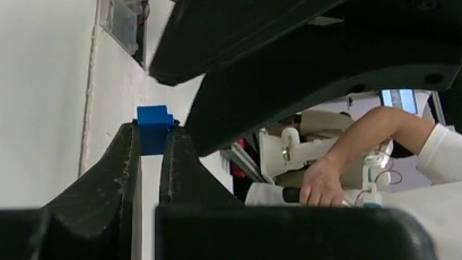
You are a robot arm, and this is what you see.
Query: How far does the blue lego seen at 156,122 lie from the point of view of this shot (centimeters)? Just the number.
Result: 13.9
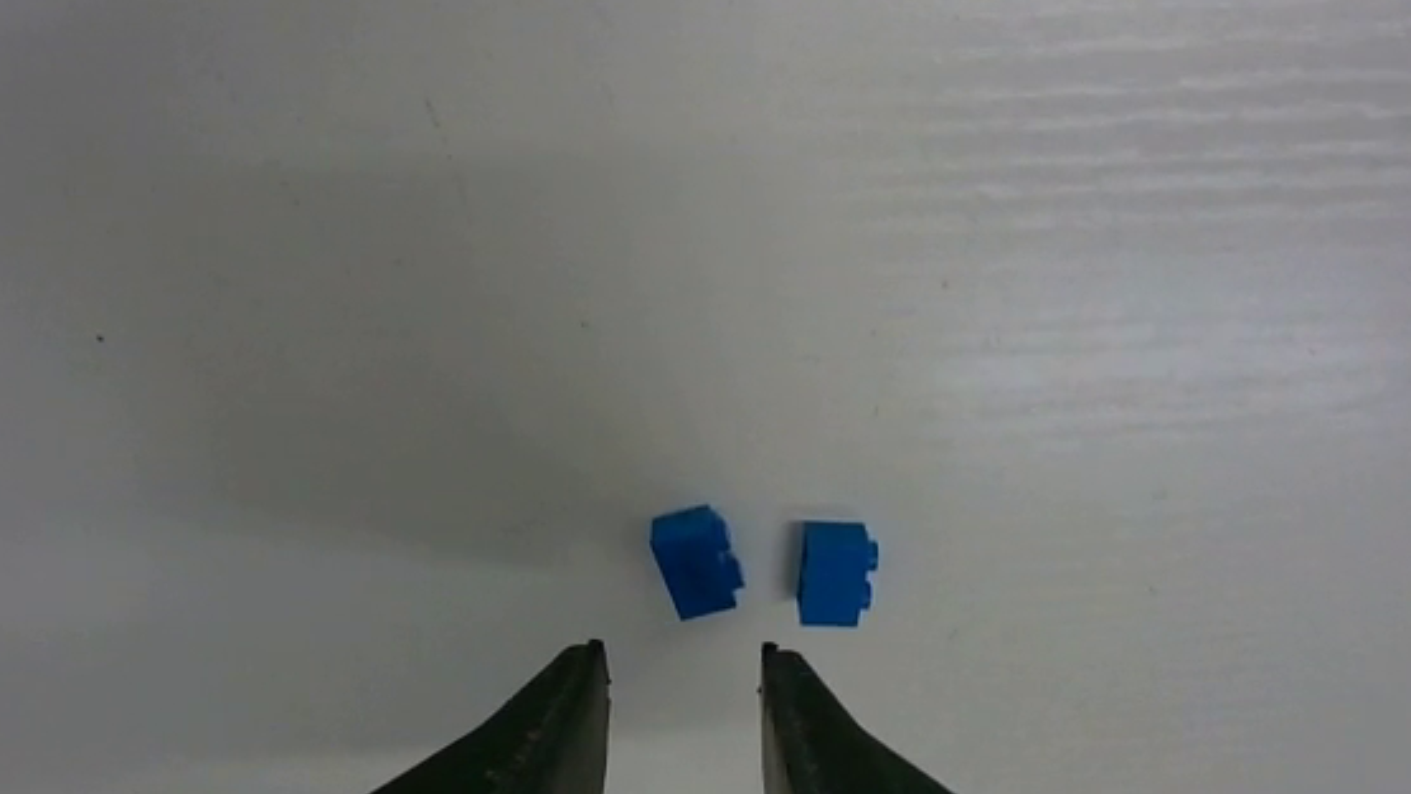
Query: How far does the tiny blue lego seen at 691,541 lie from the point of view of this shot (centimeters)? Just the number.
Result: 15.5
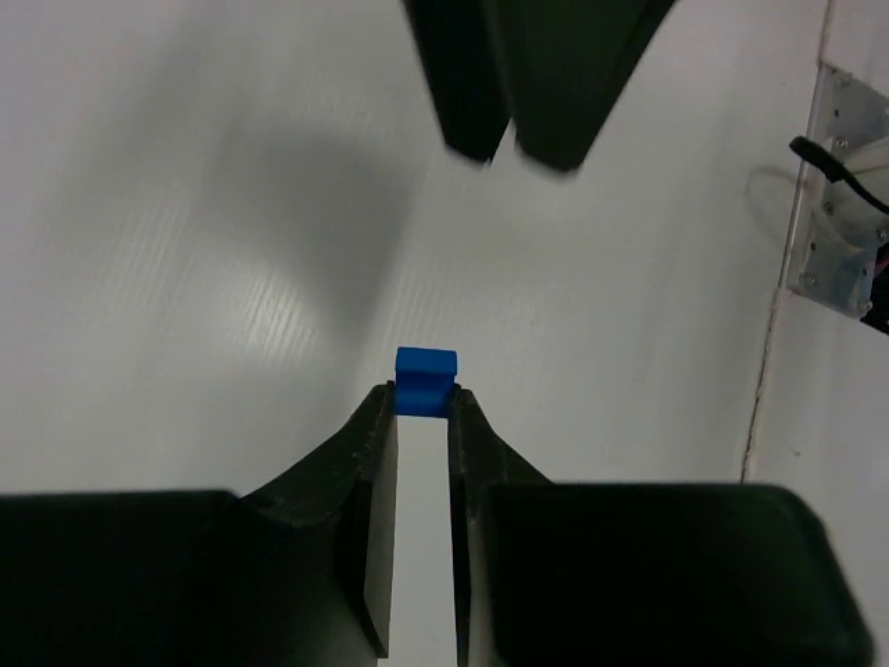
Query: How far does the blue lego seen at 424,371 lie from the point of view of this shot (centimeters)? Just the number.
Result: 13.7
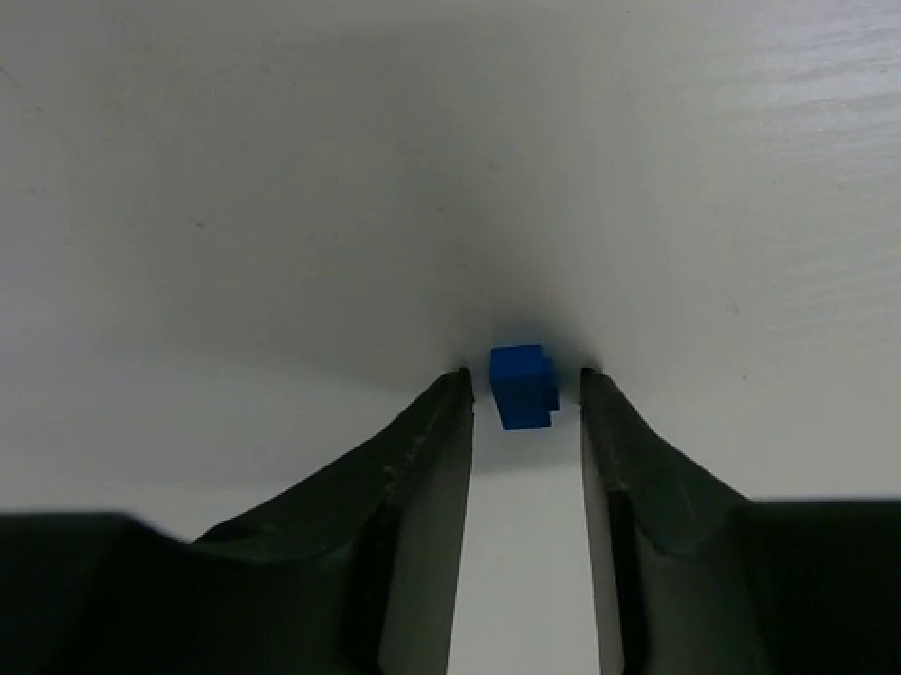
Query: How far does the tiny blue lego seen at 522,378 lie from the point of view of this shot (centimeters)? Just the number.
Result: 13.7
